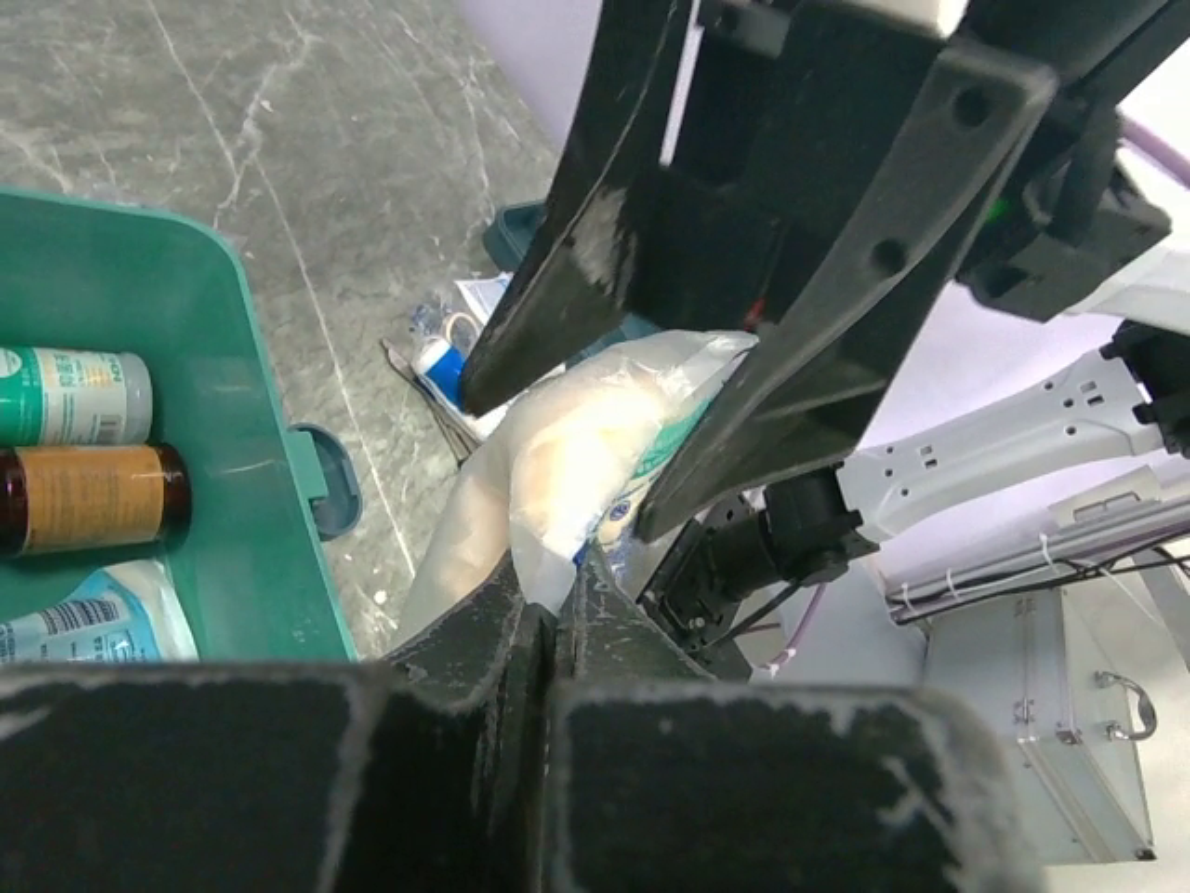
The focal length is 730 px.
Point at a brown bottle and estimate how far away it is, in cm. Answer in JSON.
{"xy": [67, 497], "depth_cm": 28.0}
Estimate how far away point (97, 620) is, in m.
0.277
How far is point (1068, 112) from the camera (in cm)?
23.2
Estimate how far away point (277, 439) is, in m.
0.269
